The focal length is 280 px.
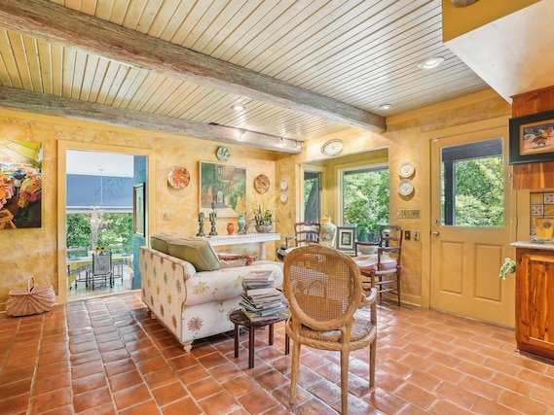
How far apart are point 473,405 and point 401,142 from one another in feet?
10.2

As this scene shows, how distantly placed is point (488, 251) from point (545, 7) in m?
2.52

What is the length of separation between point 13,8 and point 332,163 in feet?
17.8

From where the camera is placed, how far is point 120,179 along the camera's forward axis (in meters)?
8.23

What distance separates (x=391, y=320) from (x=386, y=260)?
2.54ft

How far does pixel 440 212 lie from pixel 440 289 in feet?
3.16

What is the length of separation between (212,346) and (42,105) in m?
3.27

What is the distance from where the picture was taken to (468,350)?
8.51 feet

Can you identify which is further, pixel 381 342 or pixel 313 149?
pixel 313 149

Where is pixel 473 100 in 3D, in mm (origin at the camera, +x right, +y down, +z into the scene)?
(2243, -1226, 3340)

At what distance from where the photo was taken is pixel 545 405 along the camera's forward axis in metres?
1.86

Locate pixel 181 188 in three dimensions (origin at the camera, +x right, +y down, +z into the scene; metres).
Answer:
(-1.63, -0.33, 4.76)

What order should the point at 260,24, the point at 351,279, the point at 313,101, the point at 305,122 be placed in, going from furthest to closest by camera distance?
the point at 305,122, the point at 313,101, the point at 260,24, the point at 351,279

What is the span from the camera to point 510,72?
2.20 metres

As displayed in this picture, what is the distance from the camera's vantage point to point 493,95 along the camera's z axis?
3.20m

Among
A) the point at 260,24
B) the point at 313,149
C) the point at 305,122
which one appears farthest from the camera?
the point at 313,149

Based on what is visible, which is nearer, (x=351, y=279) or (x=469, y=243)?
(x=351, y=279)

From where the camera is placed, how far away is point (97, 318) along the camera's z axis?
127 inches

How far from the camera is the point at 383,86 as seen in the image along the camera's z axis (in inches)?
123

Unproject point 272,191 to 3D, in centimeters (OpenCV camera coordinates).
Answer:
(-11, -33, 604)

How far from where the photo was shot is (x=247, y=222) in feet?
18.3

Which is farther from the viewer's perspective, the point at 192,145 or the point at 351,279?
the point at 192,145

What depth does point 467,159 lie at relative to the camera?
11.3 ft
